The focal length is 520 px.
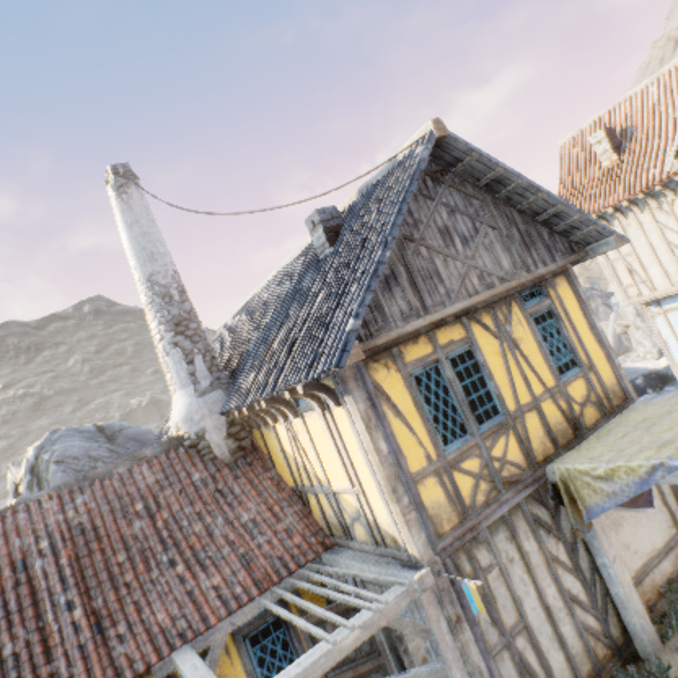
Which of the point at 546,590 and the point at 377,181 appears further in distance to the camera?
the point at 377,181

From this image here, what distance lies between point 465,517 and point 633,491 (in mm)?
2314

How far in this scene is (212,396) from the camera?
36.4 ft

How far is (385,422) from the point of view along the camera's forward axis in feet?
25.1

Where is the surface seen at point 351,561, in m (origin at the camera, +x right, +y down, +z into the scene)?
(0.17, 3.48, 8.73)

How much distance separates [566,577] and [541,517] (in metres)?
0.93

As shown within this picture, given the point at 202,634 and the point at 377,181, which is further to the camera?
the point at 377,181

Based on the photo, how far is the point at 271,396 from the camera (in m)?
9.08

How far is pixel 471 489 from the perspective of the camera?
26.7 feet

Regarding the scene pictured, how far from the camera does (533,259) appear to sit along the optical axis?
31.9 ft

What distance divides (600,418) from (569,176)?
10.8 metres

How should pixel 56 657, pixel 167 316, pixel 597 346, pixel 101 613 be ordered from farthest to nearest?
pixel 167 316 > pixel 597 346 > pixel 101 613 > pixel 56 657

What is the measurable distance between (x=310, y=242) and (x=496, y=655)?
8687 mm

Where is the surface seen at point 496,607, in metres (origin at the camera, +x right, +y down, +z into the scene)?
(2.20, 3.72, 7.86)

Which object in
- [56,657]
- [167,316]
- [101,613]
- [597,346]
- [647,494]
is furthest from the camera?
[167,316]

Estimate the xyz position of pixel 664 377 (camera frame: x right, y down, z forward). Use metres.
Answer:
(12.46, 1.34, 20.74)

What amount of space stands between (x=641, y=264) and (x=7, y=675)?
17.3 m

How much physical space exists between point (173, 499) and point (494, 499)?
5.90 metres

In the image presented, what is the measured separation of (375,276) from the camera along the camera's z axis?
23.3 feet

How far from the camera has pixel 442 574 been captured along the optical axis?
746cm

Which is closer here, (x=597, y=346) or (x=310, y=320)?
(x=310, y=320)

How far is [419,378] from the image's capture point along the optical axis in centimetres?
817

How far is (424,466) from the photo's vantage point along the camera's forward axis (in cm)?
785
